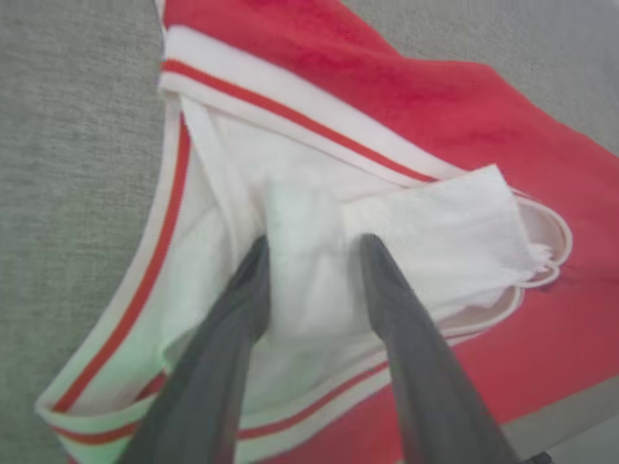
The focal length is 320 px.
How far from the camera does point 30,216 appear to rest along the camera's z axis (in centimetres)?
8.9

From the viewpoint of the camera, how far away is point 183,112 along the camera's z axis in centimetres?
11.0

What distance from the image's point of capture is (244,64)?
0.114 m

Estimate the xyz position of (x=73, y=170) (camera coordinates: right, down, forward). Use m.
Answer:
(-0.068, -0.018, 0.094)

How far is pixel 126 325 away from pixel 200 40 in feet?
0.312

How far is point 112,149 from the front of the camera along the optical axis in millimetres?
98

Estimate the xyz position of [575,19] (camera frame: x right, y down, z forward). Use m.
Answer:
(0.233, -0.187, 0.248)

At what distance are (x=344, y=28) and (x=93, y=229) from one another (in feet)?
0.402

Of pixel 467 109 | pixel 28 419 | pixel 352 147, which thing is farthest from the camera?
pixel 467 109

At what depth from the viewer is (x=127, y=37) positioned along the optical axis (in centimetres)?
10.6

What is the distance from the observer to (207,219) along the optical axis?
105 millimetres

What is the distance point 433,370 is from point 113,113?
114 mm

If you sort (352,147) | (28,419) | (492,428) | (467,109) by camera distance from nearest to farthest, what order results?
(492,428) → (28,419) → (352,147) → (467,109)

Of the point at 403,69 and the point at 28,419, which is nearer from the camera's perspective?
the point at 28,419

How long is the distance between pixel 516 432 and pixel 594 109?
235 mm

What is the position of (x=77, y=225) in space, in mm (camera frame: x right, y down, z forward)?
(-66, -2, 93)

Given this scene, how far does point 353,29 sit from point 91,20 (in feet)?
0.325

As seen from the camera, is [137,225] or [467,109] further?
[467,109]

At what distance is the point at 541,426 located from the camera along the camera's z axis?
0.551ft

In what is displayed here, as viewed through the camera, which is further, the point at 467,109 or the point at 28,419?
the point at 467,109

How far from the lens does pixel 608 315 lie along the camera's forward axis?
0.638 feet

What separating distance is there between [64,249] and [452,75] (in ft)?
0.550

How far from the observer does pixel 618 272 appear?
0.647 ft
